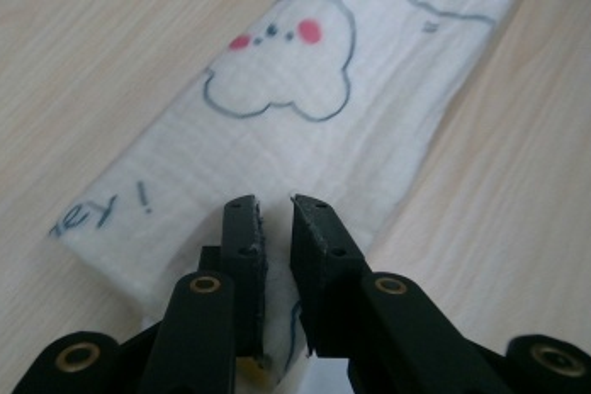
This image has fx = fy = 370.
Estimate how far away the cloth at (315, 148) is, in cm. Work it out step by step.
Real span: about 7.9 cm
Endpoints: (202, 74), (396, 202)
Span in pixels = sqrt((396 - 202)^2 + (202 - 74)^2) = 232 px
Distance = focal length * real span / span in pixels = 370 * 7.9 / 232 = 12.6 cm
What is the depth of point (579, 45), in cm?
16.5
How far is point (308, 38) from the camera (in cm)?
13.9
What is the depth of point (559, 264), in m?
0.132
